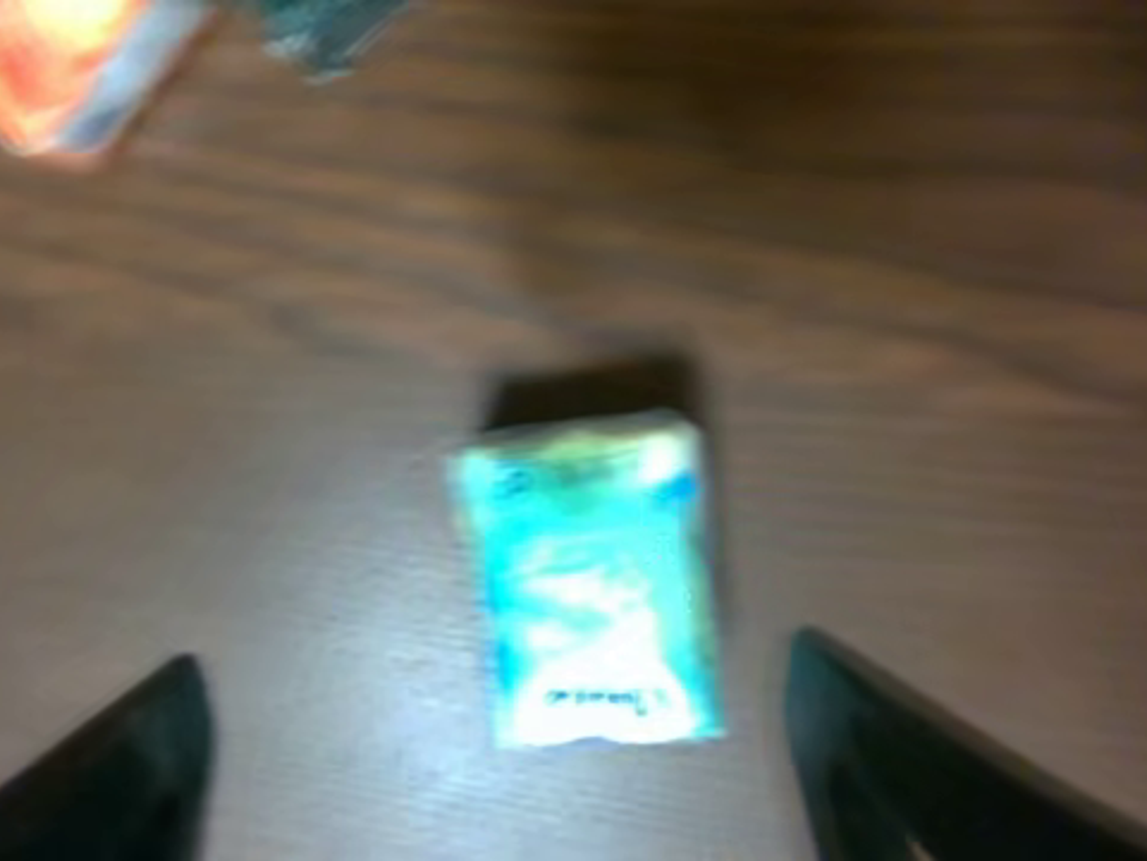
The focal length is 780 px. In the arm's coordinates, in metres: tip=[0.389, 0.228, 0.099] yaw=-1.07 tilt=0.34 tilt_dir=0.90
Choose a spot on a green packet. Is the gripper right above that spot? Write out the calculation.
Green packet: at (577, 491)
Spot straight below the gripper: (527, 544)
Gap right in the image ≈ 0.010 m
Gap up in the image ≈ 0.012 m
Image right, in the arm's axes = (cos(yaw), sin(yaw)) = (cos(-1.07), sin(-1.07)) = (0.480, -0.877)
Image up, in the arm's axes = (-sin(yaw), cos(yaw)) = (0.877, 0.480)
Move = gap right × image right + gap up × image up = 0.010 × (0.480, -0.877) + 0.012 × (0.877, 0.480) = (0.015, -0.003) m
Target = tip + move = (0.389, 0.228) + (0.015, -0.003) = (0.404, 0.225) m
Distance to move = √(0.015² + (-0.003)²) = 0.015 m
Lined up (within 0.02 m)? 0.015 < 0.02, so yes
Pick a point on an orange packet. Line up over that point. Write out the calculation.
Orange packet: at (51, 68)
Spot straight below the gripper: (527, 544)
Gap right in the image ≈ -0.105 m
Gap up in the image ≈ 0.103 m
Image right, in the arm's axes = (cos(yaw), sin(yaw)) = (cos(-1.07), sin(-1.07)) = (0.480, -0.877)
Image up, in the arm's axes = (-sin(yaw), cos(yaw)) = (0.877, 0.480)
Move = gap right × image right + gap up × image up = -0.105 × (0.480, -0.877) + 0.103 × (0.877, 0.480) = (0.040, 0.142) m
Target = tip + move = (0.389, 0.228) + (0.040, 0.142) = (0.429, 0.370) m
Distance to move = √(0.040² + 0.142²) = 0.148 m
Already lined up (within 0.02 m)? 0.148 ≥ 0.02, so no
